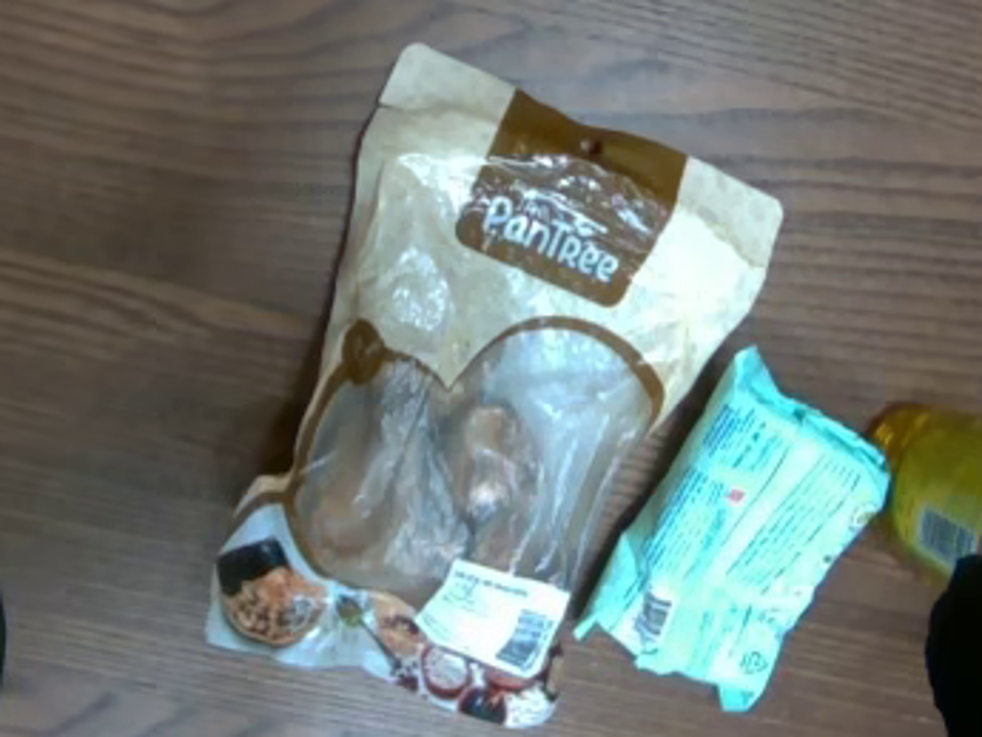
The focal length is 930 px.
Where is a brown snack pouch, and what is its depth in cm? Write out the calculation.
Location: (559, 251)
Opposite edges: (371, 674), (595, 129)
Span in the image = sqrt((595 - 371)^2 + (674 - 129)^2) = 589 px
Real span ≈ 21.4 cm
Distance from the camera = focal length * real span / span in the image = 930 * 21.4 / 589 = 33.8 cm
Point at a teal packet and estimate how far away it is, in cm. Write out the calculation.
Location: (767, 496)
Opposite edges: (656, 671), (819, 414)
Span in the image = sqrt((819 - 656)^2 + (671 - 414)^2) = 304 px
Real span ≈ 11.5 cm
Distance from the camera = focal length * real span / span in the image = 930 * 11.5 / 304 = 35.2 cm
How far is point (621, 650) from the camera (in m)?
0.371
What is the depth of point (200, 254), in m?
0.342
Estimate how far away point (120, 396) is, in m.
0.346
